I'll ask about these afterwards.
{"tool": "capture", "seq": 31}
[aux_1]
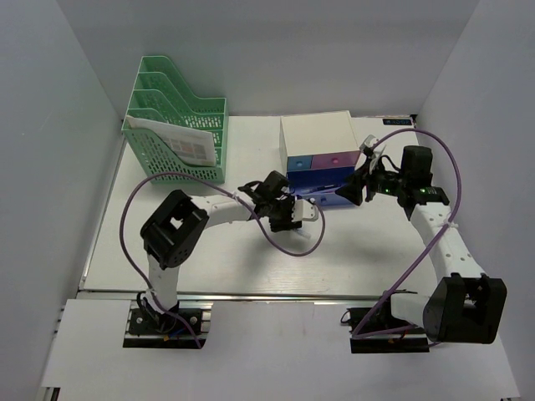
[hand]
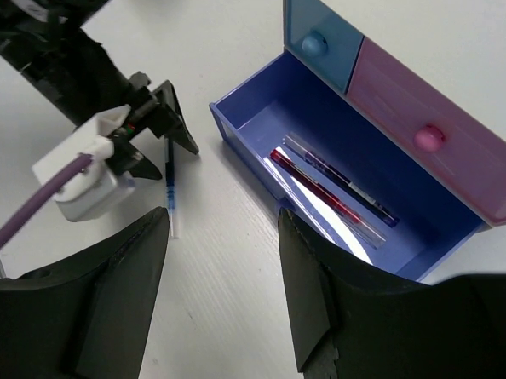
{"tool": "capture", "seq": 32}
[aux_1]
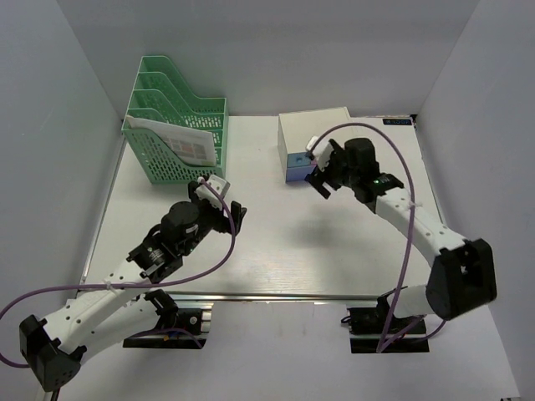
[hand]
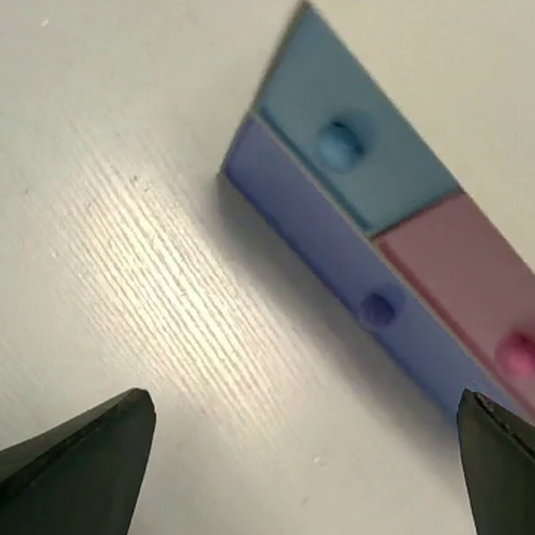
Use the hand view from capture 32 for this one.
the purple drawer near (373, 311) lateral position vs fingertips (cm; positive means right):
2.8
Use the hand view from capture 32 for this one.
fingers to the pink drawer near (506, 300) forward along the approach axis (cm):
6.6
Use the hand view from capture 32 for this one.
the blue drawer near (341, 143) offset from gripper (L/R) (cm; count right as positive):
1.0
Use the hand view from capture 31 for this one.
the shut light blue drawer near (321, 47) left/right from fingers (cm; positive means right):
7.2
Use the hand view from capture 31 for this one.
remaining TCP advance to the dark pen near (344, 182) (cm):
13.4
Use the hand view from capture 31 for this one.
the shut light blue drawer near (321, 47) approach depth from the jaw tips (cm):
16.4
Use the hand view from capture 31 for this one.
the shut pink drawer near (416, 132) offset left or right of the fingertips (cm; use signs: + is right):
13.5
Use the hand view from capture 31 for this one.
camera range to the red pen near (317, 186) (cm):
34.6
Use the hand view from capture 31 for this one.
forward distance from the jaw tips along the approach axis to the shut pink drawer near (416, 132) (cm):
9.7
